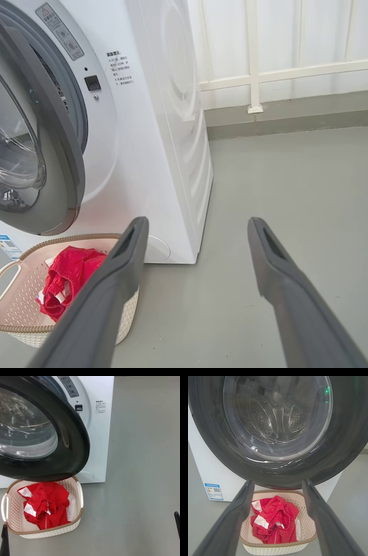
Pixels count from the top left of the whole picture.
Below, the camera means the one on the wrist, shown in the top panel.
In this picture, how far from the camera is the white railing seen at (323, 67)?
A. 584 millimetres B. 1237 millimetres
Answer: B
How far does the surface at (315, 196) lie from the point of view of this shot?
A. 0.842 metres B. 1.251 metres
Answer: A
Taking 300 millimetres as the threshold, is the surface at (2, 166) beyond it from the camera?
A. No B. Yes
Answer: B
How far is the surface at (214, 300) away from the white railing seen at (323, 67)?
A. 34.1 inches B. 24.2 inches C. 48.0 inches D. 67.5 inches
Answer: C
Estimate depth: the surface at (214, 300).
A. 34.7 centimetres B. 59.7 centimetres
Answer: B
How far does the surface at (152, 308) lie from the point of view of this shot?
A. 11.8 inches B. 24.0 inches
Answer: B
